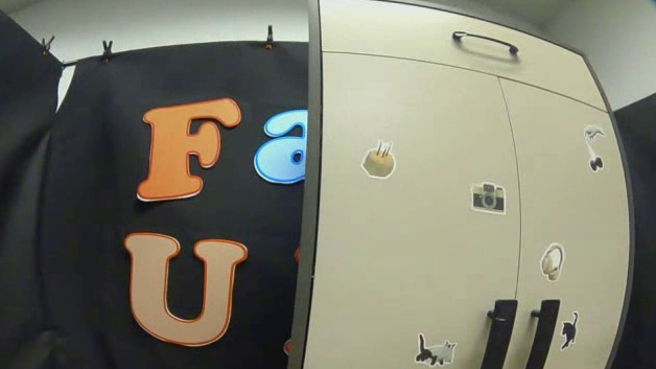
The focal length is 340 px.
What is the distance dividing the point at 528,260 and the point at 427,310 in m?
0.193

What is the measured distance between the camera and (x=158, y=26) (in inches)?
43.67

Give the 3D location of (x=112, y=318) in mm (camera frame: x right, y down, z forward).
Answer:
(-588, 412, 711)

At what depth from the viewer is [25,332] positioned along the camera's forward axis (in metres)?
0.509

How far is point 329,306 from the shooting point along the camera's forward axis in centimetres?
40.7

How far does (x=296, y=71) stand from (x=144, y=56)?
22.07 inches

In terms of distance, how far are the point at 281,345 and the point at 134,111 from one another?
905 millimetres

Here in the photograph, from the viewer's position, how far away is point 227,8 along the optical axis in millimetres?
1176

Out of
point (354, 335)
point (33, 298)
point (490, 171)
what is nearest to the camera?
point (354, 335)

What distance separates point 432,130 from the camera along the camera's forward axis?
19.11 inches

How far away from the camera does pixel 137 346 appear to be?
2.291 ft

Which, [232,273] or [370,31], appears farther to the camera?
[232,273]

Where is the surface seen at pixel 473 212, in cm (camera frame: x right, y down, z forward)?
(21.5, 3.7, 45.6)

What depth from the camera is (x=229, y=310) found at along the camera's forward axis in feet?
2.440

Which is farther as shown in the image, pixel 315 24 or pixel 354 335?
pixel 315 24

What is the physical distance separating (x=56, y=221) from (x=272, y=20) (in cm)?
113.3

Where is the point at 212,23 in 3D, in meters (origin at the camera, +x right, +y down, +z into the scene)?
(-0.406, -0.756, 1.147)

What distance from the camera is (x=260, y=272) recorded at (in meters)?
0.778

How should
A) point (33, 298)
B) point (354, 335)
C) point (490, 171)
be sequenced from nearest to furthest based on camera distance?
1. point (354, 335)
2. point (490, 171)
3. point (33, 298)

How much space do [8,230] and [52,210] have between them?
0.183 metres

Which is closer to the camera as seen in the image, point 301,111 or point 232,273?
point 232,273

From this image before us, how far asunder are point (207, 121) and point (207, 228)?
0.366 m

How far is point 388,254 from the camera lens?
0.430 m
